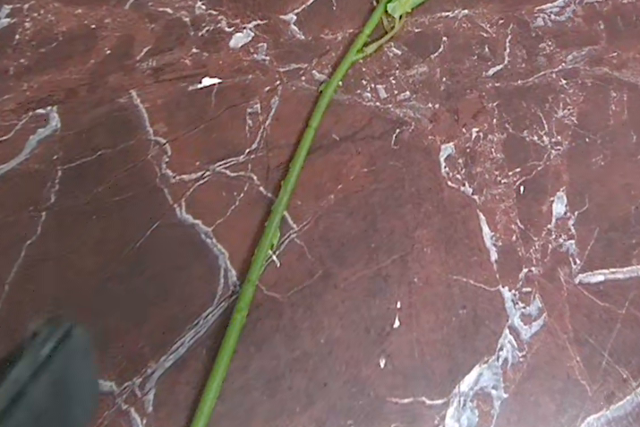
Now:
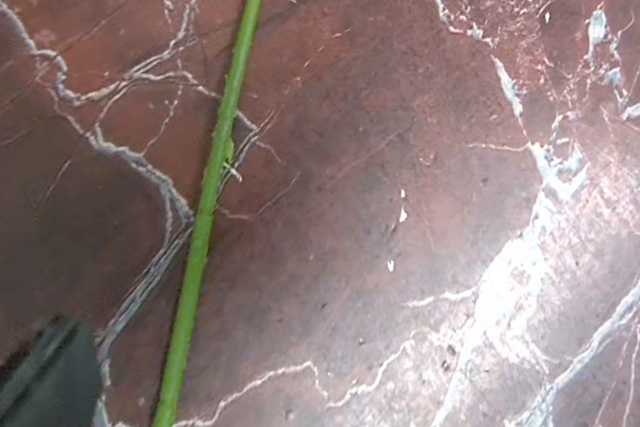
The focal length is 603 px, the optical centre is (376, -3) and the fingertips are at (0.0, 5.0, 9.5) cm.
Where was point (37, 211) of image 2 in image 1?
[127, 256]
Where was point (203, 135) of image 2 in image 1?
[257, 224]
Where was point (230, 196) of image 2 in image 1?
[268, 276]
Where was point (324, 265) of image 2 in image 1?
[331, 350]
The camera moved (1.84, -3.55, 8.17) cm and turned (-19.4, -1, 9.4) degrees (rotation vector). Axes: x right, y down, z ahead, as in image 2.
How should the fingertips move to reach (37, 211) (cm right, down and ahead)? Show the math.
Same point in image 1: (127, 256)
Lens distortion: small
Corrected for the turn = (127, 256) rotated by (19.4, 1, -9.4) degrees = (186, 69)
Shift in x = 186 − 37 = 149 px
Pixels from centre = 186 − 376 = -190 px
Depth = (focal length × move right − pixels from centre × move ahead) ÷ shift = (603 × 1.84 − (-190) × 8.17) ÷ 149 = (1109.52 − (-1552.3)) ÷ 149 = 2661.82 ÷ 149 = 17.9 cm
Right of the camera ≈ -10.1 cm
Down from the camera ≈ 6.0 cm
Offset = (right, down, depth) − fingertips = (-10.1, 6.0, 17.9) − (0.0, 5.0, 9.5) = (-10.1, 1.0, 8.4) cm
Between the fingers? no
